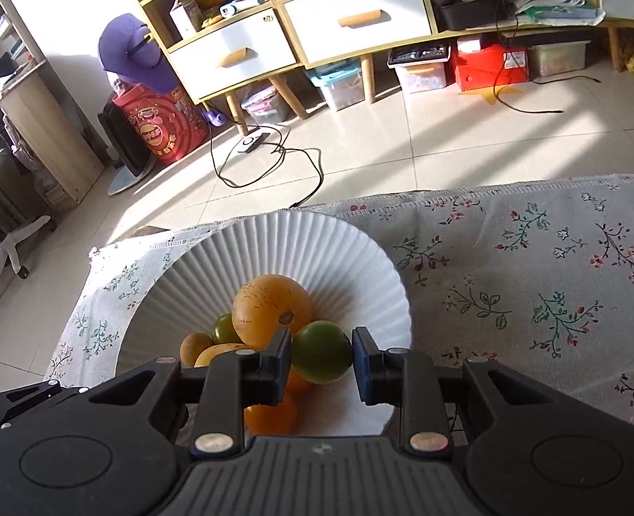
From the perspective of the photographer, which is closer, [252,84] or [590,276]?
[590,276]

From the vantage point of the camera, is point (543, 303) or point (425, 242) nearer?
point (543, 303)

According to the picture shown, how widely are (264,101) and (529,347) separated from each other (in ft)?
3.583

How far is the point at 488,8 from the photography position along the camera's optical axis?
693 mm

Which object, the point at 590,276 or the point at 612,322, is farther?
the point at 590,276

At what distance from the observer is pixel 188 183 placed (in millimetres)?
1127

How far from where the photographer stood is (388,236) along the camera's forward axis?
0.264 m

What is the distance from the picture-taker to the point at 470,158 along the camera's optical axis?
29.40 inches

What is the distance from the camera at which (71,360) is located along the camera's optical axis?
30.7cm

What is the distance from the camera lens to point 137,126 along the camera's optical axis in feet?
3.825

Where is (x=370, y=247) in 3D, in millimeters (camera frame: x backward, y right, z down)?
(-220, 32, -6)

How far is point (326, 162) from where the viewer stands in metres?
0.924

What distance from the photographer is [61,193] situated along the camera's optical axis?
1.433 metres

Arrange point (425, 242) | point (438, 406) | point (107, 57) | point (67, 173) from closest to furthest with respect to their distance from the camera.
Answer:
point (438, 406)
point (425, 242)
point (107, 57)
point (67, 173)

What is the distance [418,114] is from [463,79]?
18.0cm

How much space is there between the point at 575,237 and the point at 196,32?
1.068m

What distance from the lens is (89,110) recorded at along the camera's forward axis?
54.56 inches

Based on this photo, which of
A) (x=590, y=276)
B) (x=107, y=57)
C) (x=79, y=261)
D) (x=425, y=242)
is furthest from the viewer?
(x=79, y=261)

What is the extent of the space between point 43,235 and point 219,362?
76.88 inches

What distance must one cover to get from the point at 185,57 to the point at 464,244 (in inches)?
40.20

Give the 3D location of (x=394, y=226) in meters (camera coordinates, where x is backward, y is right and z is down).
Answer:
(-0.269, 0.058, -0.024)

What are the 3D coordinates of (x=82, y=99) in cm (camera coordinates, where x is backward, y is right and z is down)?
(-133.8, -110.8, -73.8)

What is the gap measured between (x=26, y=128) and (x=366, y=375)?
1.813 m
